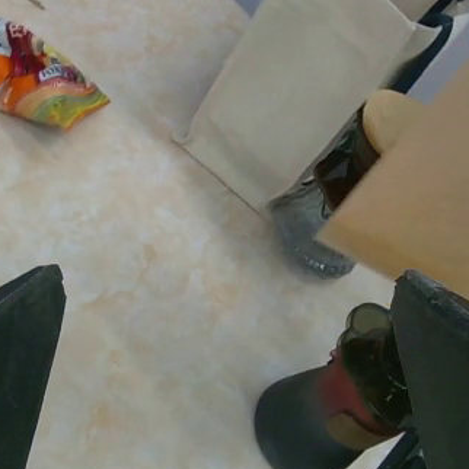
the tote bag at pixel (329, 64) lateral position vs fingertips: 96 mm right.
fingertip-to-dripper at pixel (376, 360) lateral offset: 102 mm right.
the filter at pixel (468, 195) lateral position vs fingertips: 91 mm right.
forward reach from fingertips to the filter at pixel (468, 195): 59 mm.
remaining end effector advance to the dripper at pixel (376, 360): 86 mm.
